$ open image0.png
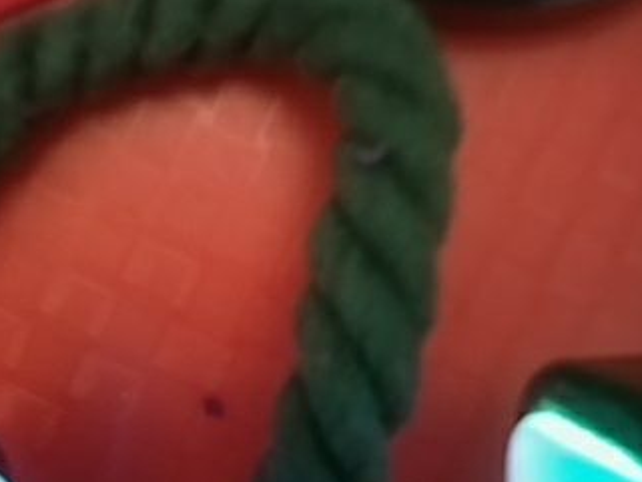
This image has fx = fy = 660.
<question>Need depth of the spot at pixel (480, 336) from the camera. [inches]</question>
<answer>3.4 in</answer>
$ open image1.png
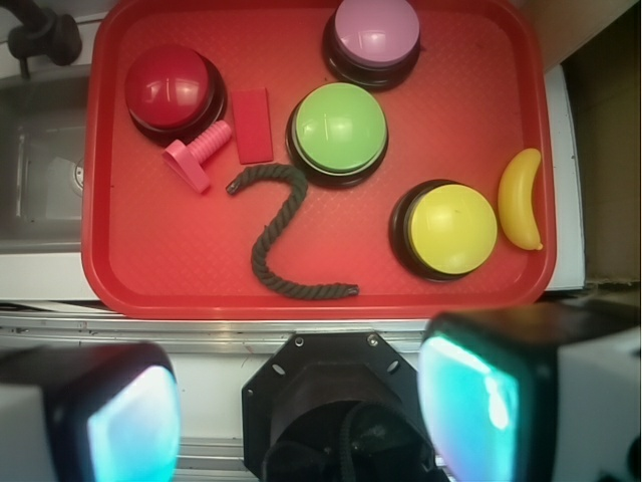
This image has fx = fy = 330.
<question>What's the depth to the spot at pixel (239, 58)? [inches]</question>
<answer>11.4 in</answer>
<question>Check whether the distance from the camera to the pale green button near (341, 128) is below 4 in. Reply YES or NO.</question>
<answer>NO</answer>
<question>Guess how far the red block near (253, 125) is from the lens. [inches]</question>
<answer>10.9 in</answer>
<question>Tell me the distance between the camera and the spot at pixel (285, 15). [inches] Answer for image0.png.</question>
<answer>2.8 in</answer>
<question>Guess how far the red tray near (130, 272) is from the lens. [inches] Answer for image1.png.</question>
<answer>11.0 in</answer>
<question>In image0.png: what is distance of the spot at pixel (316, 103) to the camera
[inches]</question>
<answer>3.3 in</answer>
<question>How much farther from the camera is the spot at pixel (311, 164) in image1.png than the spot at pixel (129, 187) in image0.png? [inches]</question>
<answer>7.1 in</answer>
